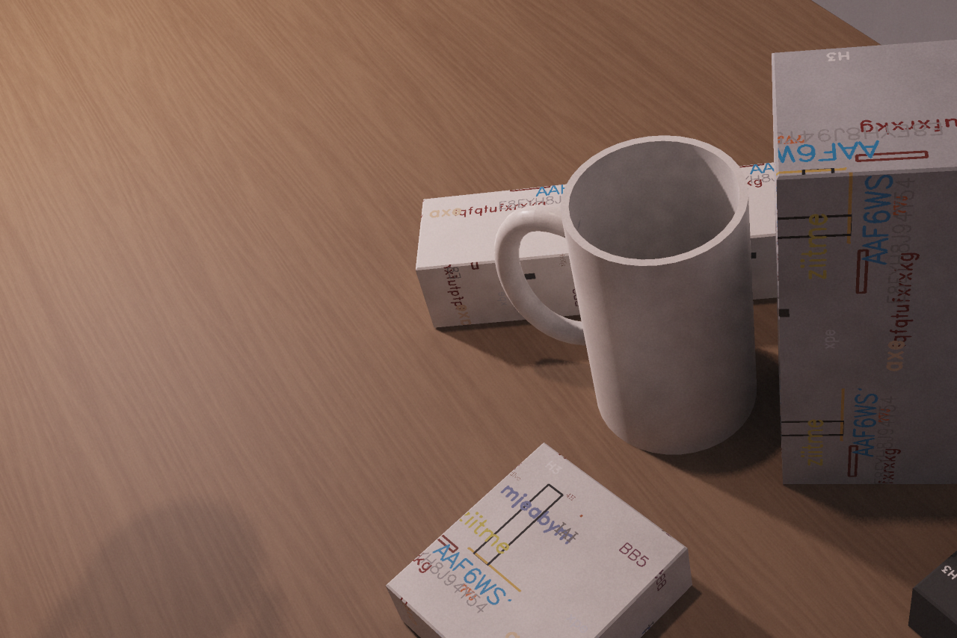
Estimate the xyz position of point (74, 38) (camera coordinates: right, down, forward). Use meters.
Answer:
(-0.251, -0.174, 0.802)

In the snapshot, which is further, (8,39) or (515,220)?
(8,39)

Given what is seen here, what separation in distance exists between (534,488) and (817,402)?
0.108 m

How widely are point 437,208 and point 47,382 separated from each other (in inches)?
7.99

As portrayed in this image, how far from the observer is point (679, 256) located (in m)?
0.435

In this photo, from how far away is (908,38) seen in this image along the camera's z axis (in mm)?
1763

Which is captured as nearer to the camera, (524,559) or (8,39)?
(524,559)

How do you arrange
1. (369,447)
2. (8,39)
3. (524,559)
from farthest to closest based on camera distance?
1. (8,39)
2. (369,447)
3. (524,559)

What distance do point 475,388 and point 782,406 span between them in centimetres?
14.6

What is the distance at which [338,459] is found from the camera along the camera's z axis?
1.791 ft

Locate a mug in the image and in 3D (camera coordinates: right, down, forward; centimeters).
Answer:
[653,310], at (6.1, -0.3, 45.2)

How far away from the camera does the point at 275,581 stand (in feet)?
1.677

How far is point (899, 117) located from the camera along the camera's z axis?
0.386m

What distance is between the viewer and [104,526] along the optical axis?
54.5cm

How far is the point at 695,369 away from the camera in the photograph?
47.7cm

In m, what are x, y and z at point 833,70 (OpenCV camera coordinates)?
(0.111, -0.078, 0.406)

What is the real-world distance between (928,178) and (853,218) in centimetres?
2.5

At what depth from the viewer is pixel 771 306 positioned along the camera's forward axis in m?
0.557
